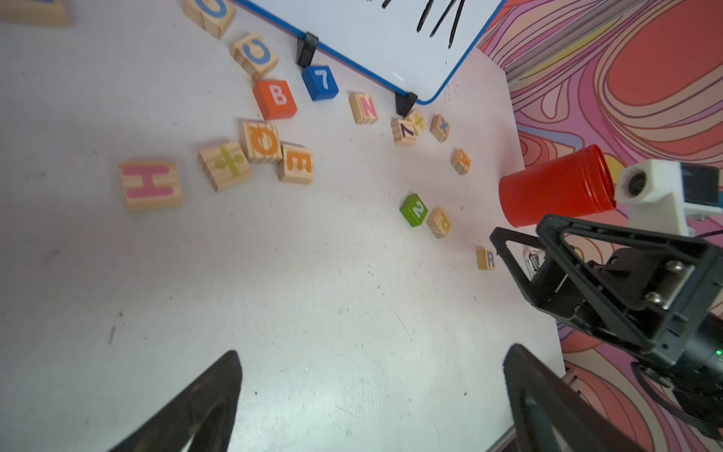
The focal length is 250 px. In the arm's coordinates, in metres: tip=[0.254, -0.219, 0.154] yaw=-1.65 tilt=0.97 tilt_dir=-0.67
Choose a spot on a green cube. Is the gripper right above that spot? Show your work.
Green cube: at (412, 209)
Where the gripper would land: (251, 332)
Offset right in the image ~ 0.177 m
Offset up in the image ~ 0.125 m
Image right, in the arm's axes = (cos(yaw), sin(yaw)) = (cos(-1.65), sin(-1.65)) = (-0.079, -0.997)
Image up, in the arm's axes = (-sin(yaw), cos(yaw)) = (0.997, -0.079)
Move = offset right * image right + offset up * image up = 0.177 * (-0.079, -0.997) + 0.125 * (0.997, -0.079) = (0.111, -0.186) m
Target = tip + move = (0.254, -0.219) + (0.111, -0.186) = (0.365, -0.405) m
Length of the move = sqrt(0.111**2 + (-0.186)**2) = 0.217 m
Lined up (within 0.02 m)? 0.217 >= 0.02, so no
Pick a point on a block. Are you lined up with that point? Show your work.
Block: at (224, 162)
Where the gripper would land: (251, 332)
Offset right in the image ~ -0.039 m
Offset up in the image ~ 0.119 m
Image right, in the arm's axes = (cos(yaw), sin(yaw)) = (cos(-1.65), sin(-1.65)) = (-0.079, -0.997)
Image up, in the arm's axes = (-sin(yaw), cos(yaw)) = (0.997, -0.079)
Move = offset right * image right + offset up * image up = -0.039 * (-0.079, -0.997) + 0.119 * (0.997, -0.079) = (0.122, 0.029) m
Target = tip + move = (0.254, -0.219) + (0.122, 0.029) = (0.376, -0.190) m
Length of the move = sqrt(0.122**2 + 0.029**2) = 0.125 m
Lined up (within 0.02 m)? 0.125 >= 0.02, so no
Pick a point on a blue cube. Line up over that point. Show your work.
Blue cube: at (317, 76)
Where the gripper would land: (251, 332)
Offset right in the image ~ 0.034 m
Offset up in the image ~ 0.235 m
Image right, in the arm's axes = (cos(yaw), sin(yaw)) = (cos(-1.65), sin(-1.65)) = (-0.079, -0.997)
Image up, in the arm's axes = (-sin(yaw), cos(yaw)) = (0.997, -0.079)
Move = offset right * image right + offset up * image up = 0.034 * (-0.079, -0.997) + 0.235 * (0.997, -0.079) = (0.232, -0.052) m
Target = tip + move = (0.254, -0.219) + (0.232, -0.052) = (0.486, -0.271) m
Length of the move = sqrt(0.232**2 + (-0.052)**2) = 0.238 m
Lined up before the move (within 0.02 m)? 0.238 >= 0.02, so no
